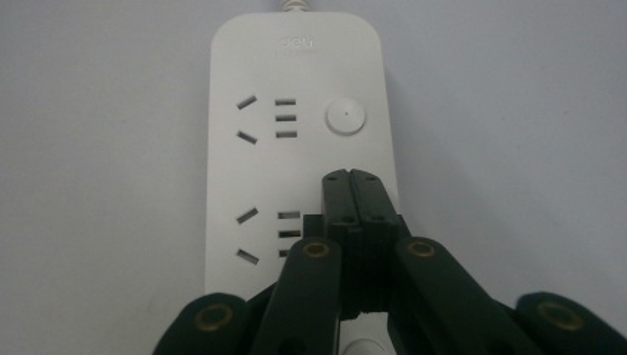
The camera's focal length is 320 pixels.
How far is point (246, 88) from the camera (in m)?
0.12
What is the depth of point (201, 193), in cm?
14.1
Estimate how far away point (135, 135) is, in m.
0.15
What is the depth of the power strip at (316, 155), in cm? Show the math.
True size ≈ 6.5 cm
Opposite edges: (209, 155), (392, 155)
Size in pixels = 392 - 209 = 183 px
Distance from the camera = focal length · true size / size in pixels = 320 · 6.5 / 183 = 11.4 cm
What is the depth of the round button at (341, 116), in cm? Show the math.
True size ≈ 1.3 cm
Opposite edges: (327, 116), (364, 116)
Size in pixels = 364 - 327 = 37 px
Distance from the camera = focal length · true size / size in pixels = 320 · 1.3 / 37 = 11.2 cm
